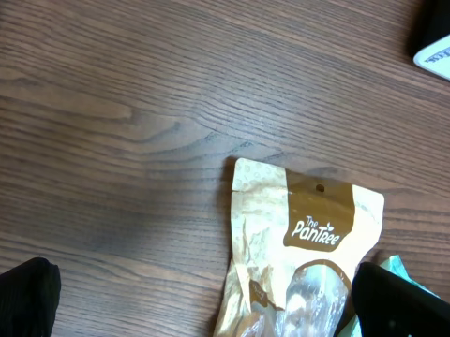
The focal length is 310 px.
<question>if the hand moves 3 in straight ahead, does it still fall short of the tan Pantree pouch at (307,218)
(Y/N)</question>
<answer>Y</answer>
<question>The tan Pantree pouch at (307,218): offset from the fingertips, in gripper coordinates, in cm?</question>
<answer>8.2 cm to the right / 6.5 cm down / 12.4 cm forward</answer>
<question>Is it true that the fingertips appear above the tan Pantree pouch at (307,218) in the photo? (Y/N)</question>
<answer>N</answer>
